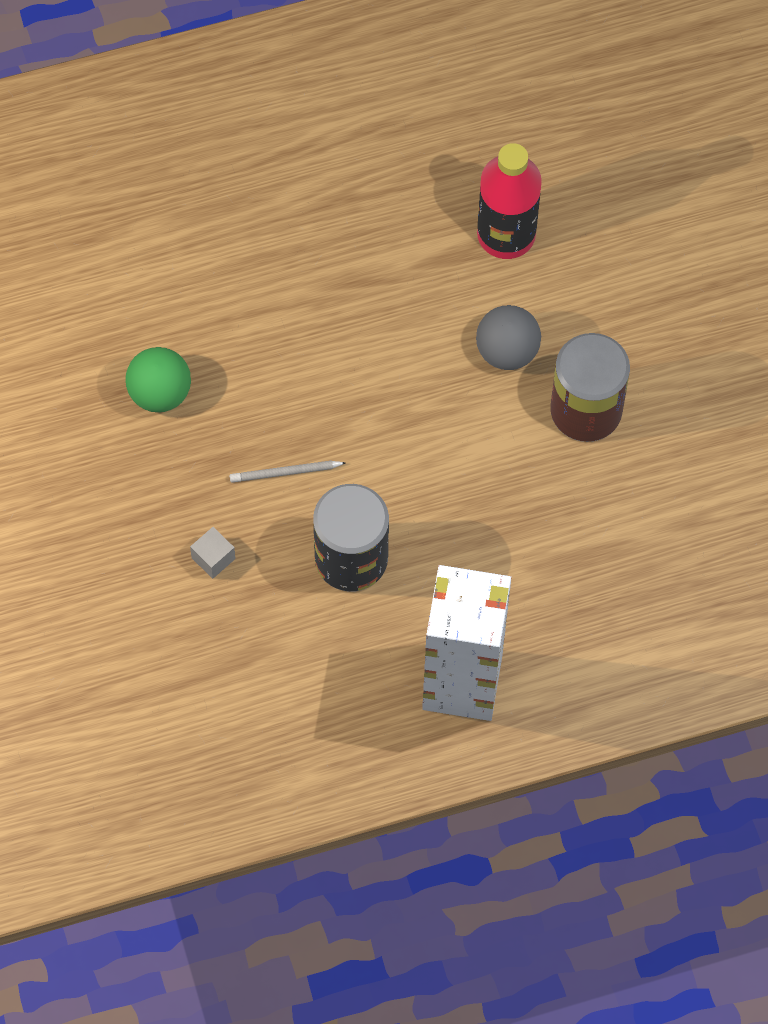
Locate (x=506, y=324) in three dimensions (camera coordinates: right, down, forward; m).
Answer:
(0.124, -0.190, 3.366)

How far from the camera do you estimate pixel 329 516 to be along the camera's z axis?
3237mm

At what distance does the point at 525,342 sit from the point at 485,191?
0.159 metres

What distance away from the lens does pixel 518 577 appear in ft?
10.932

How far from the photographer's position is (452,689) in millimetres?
3207

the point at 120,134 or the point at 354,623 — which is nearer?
the point at 354,623

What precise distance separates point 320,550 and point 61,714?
0.994 feet

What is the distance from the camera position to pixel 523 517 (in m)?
3.357

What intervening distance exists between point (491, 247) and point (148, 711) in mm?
612

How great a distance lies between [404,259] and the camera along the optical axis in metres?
3.469

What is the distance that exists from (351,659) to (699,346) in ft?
1.634

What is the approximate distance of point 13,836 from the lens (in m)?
3.224

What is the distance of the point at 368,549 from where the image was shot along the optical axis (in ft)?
10.591

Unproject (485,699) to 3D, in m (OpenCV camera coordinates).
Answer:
(0.098, 0.182, 3.217)

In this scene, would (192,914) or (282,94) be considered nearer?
(282,94)

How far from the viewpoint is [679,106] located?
139.42 inches

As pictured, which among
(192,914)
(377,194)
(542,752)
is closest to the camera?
(542,752)
